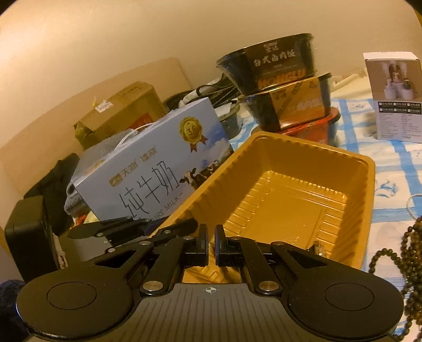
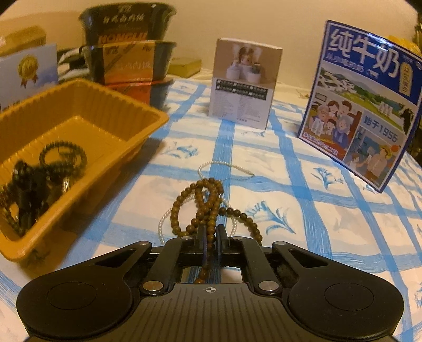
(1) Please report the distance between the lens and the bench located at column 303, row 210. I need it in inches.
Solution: 9.0
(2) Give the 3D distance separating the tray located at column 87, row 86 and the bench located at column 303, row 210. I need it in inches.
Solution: 16.0
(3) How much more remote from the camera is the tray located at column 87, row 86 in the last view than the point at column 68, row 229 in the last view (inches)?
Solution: 4.4
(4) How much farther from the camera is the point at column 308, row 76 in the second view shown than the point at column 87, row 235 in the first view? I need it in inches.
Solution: 32.6
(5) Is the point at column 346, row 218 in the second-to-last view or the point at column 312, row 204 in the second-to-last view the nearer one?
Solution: point at column 346, row 218 in the second-to-last view
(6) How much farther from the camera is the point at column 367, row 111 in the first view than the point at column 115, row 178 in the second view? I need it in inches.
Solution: 7.9
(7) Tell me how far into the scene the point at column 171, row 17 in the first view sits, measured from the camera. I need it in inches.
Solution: 42.1
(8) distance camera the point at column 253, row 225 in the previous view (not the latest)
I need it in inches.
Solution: 11.1
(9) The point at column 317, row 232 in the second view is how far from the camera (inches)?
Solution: 7.9
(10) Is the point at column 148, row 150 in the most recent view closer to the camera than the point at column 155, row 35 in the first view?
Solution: Yes.
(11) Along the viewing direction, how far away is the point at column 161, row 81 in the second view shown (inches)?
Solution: 15.0
